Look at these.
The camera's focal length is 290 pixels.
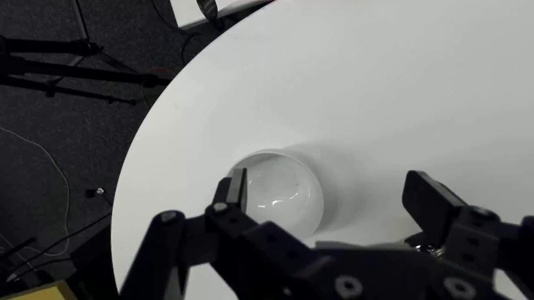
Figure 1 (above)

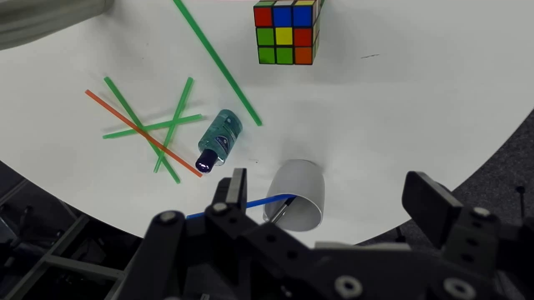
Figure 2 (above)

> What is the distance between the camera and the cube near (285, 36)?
Approx. 26.2 centimeters
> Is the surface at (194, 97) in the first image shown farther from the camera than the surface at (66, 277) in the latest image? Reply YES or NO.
NO
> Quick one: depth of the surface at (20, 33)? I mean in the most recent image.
Approx. 28.7 centimeters
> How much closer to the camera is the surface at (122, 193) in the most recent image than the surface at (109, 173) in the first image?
87.6 centimeters
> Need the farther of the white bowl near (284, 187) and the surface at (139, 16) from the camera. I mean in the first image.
The surface at (139, 16)
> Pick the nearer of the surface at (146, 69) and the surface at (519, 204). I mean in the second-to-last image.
The surface at (519, 204)
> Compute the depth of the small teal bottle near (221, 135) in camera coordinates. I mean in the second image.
Approx. 42.9 centimeters
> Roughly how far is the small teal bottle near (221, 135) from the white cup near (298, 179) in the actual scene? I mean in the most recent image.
Approx. 13.7 centimeters
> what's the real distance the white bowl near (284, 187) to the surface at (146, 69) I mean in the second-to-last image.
Approx. 114.4 centimeters
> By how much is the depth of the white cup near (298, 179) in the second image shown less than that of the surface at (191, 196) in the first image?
9.9 centimeters
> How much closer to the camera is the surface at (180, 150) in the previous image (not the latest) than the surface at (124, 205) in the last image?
22.6 centimeters
